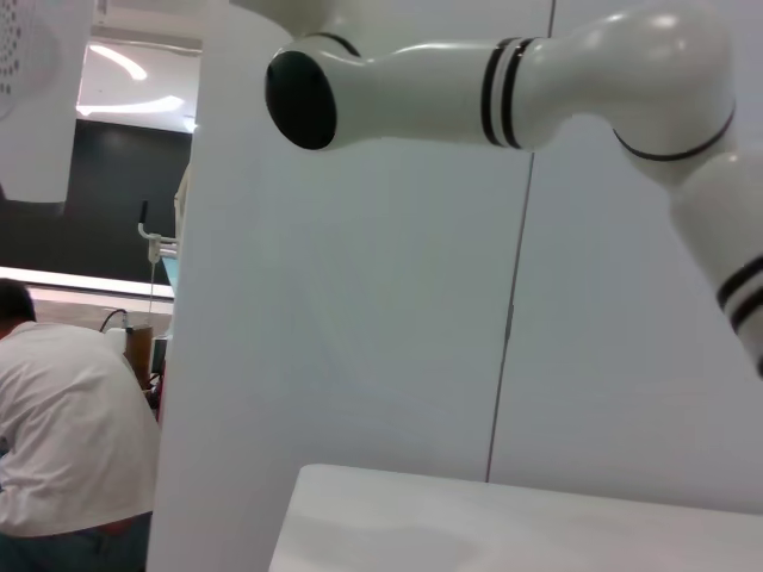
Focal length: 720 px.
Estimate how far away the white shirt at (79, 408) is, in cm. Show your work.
True span ~ 46.7 cm
Opposite edges: (79, 328), (79, 529)
Span in pixels = 529 - 328 = 201 px
Distance = focal length * true span / span in pixels = 720 * 46.7 / 201 = 167.3 cm
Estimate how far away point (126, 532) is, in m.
1.57
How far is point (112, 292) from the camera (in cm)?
435.6
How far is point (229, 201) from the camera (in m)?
0.79
